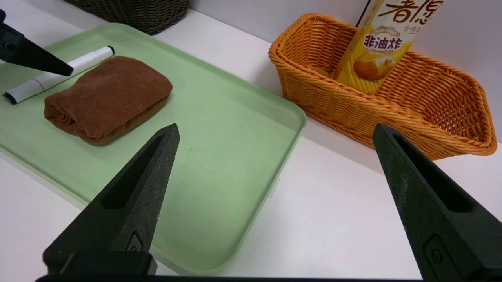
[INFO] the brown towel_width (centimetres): 8.5
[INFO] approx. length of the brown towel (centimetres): 12.5
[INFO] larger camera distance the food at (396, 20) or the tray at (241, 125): tray
